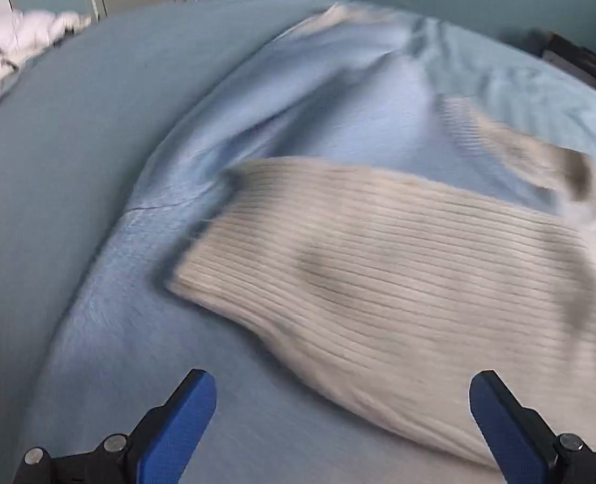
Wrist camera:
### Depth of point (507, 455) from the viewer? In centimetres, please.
Close to 7.1 cm.

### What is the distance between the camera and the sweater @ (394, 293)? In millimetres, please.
It's about 240 mm away.

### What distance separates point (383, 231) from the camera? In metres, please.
The camera is 0.266 m from point (383, 231).

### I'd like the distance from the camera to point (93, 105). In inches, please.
Roughly 18.0 in from the viewpoint.

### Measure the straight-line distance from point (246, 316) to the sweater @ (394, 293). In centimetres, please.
Close to 11.4 cm.

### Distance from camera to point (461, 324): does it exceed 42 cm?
no

